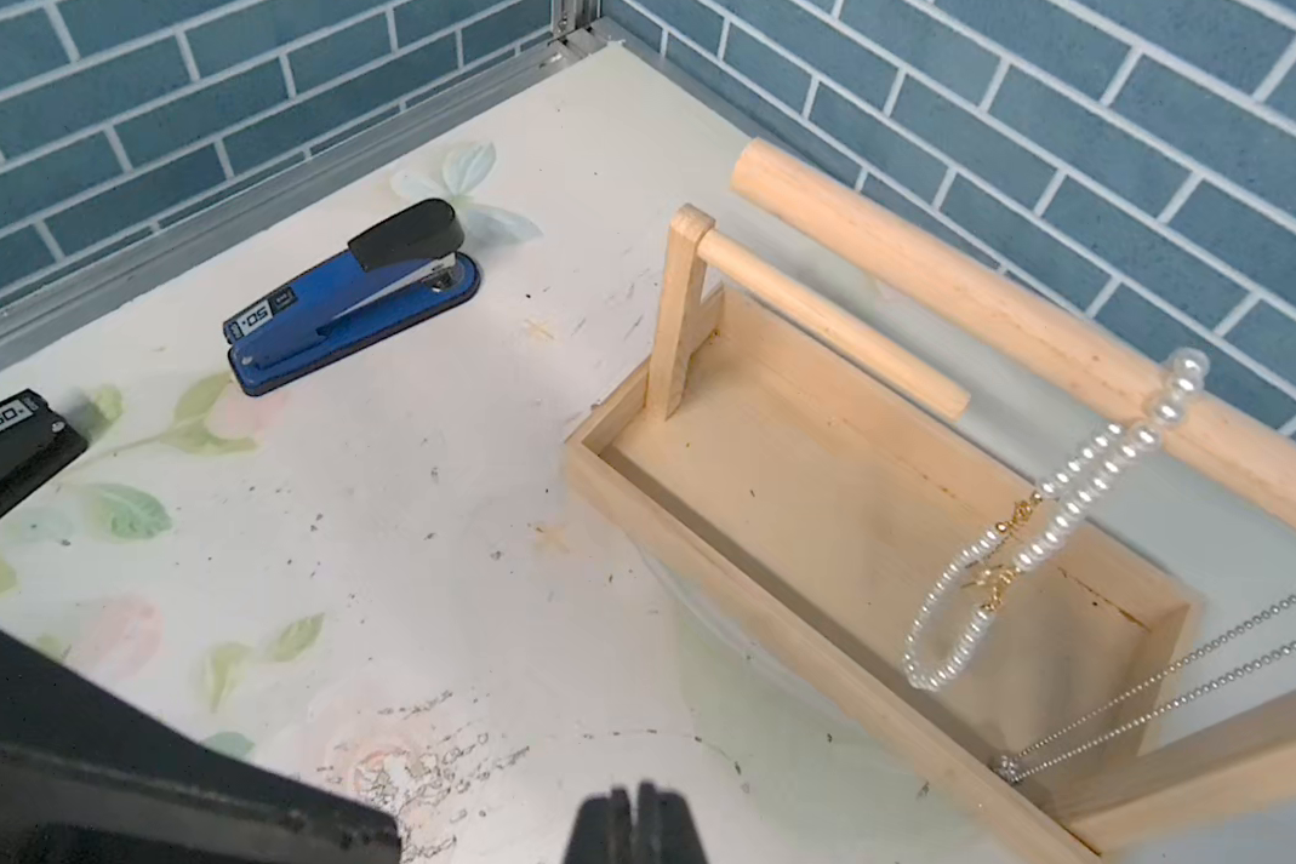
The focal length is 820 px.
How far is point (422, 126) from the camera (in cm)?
65.5
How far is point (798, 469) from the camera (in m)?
0.484
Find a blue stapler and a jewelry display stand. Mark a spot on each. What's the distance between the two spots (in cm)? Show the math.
Blue stapler: at (405, 272), depth: about 49.5 cm
Jewelry display stand: at (769, 453), depth: about 48.8 cm
Offset in the image plane: about 24.1 cm
Depth offset = 49.5 - 48.8 = 0.7 cm
Total distance = sqrt(offset in the image plane^2 + depth offset^2) = sqrt(24.1^2 + 0.7^2) = 24.1 cm
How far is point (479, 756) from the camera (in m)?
0.381
